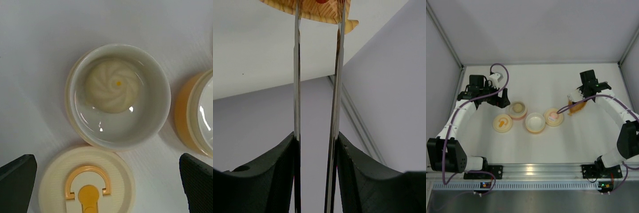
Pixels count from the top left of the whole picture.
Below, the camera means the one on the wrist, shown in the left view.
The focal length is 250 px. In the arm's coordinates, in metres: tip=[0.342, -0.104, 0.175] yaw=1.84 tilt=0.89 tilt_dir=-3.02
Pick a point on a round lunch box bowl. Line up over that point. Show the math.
Round lunch box bowl: pixel (151, 112)
Where the gripper would land: (84, 145)
Error right in the picture ~ 0.076 m
Error up in the picture ~ 0.038 m
Picture right, in the arm's axes = (cos(yaw), sin(yaw)) = (cos(1.84), sin(1.84)) = (-0.266, 0.964)
Picture up, in the arm's axes = (-sin(yaw), cos(yaw)) = (-0.964, -0.266)
Move = error right * picture right + error up * picture up = 0.076 * (-0.266, 0.964) + 0.038 * (-0.964, -0.266) = (-0.057, 0.063) m
New position = tip + move = (0.342, -0.104) + (-0.057, 0.063) = (0.285, -0.041) m
Length of the move = sqrt((-0.057)**2 + 0.063**2) = 0.085 m
Lined up already (within 0.02 m)? 0.085 >= 0.02, so no
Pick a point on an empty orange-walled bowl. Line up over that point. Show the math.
Empty orange-walled bowl: pixel (187, 125)
Where the gripper would land: (84, 145)
Error right in the picture ~ 0.118 m
Error up in the picture ~ 0.024 m
Picture right, in the arm's axes = (cos(yaw), sin(yaw)) = (cos(1.84), sin(1.84)) = (-0.266, 0.964)
Picture up, in the arm's axes = (-sin(yaw), cos(yaw)) = (-0.964, -0.266)
Move = error right * picture right + error up * picture up = 0.118 * (-0.266, 0.964) + 0.024 * (-0.964, -0.266) = (-0.055, 0.107) m
New position = tip + move = (0.342, -0.104) + (-0.055, 0.107) = (0.287, 0.003) m
Length of the move = sqrt((-0.055)**2 + 0.107**2) = 0.120 m
Lined up already (within 0.02 m)? 0.120 >= 0.02, so no
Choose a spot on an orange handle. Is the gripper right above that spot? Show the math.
Orange handle: pixel (68, 184)
Where the gripper would land: (84, 145)
Error right in the picture ~ -0.018 m
Error up in the picture ~ -0.045 m
Picture right, in the arm's axes = (cos(yaw), sin(yaw)) = (cos(1.84), sin(1.84)) = (-0.266, 0.964)
Picture up, in the arm's axes = (-sin(yaw), cos(yaw)) = (-0.964, -0.266)
Move = error right * picture right + error up * picture up = -0.018 * (-0.266, 0.964) + (-0.045) * (-0.964, -0.266) = (0.048, -0.005) m
New position = tip + move = (0.342, -0.104) + (0.048, -0.005) = (0.390, -0.109) m
Length of the move = sqrt(0.048**2 + (-0.005)**2) = 0.048 m
Lined up (within 0.02 m)? 0.048 >= 0.02, so no
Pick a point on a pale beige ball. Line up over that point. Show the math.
Pale beige ball: pixel (112, 87)
Where the gripper would land: (84, 145)
Error right in the picture ~ 0.026 m
Error up in the picture ~ 0.062 m
Picture right, in the arm's axes = (cos(yaw), sin(yaw)) = (cos(1.84), sin(1.84)) = (-0.266, 0.964)
Picture up, in the arm's axes = (-sin(yaw), cos(yaw)) = (-0.964, -0.266)
Move = error right * picture right + error up * picture up = 0.026 * (-0.266, 0.964) + 0.062 * (-0.964, -0.266) = (-0.067, 0.009) m
New position = tip + move = (0.342, -0.104) + (-0.067, 0.009) = (0.275, -0.095) m
Length of the move = sqrt((-0.067)**2 + 0.009**2) = 0.068 m
Lined up already (within 0.02 m)? 0.068 >= 0.02, so no
